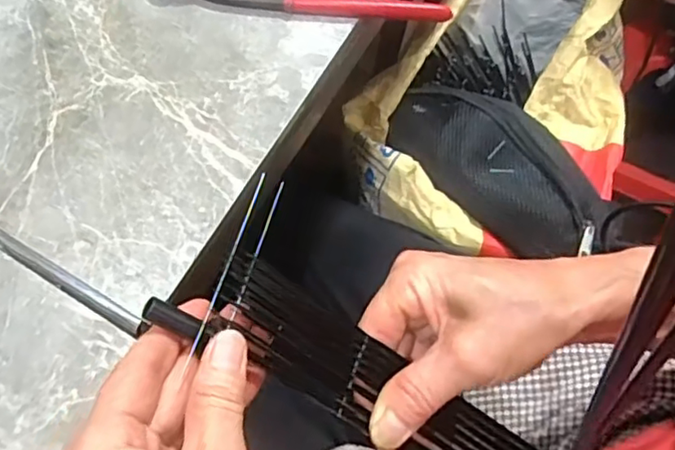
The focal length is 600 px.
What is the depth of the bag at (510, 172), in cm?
61.4
